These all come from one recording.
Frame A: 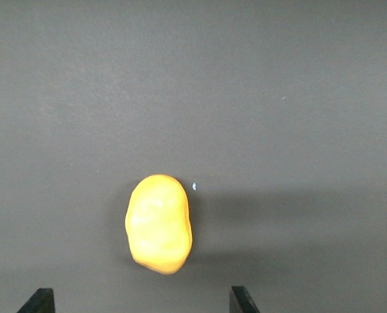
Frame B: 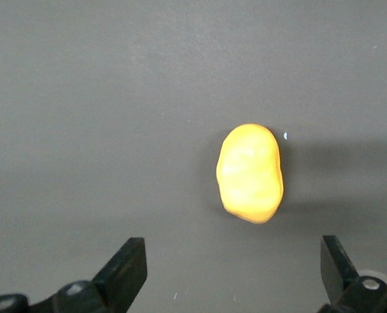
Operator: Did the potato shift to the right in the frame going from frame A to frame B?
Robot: yes
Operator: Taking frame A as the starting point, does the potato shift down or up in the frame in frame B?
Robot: up
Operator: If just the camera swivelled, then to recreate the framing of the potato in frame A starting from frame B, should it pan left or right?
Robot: right
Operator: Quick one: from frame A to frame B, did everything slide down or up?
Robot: up
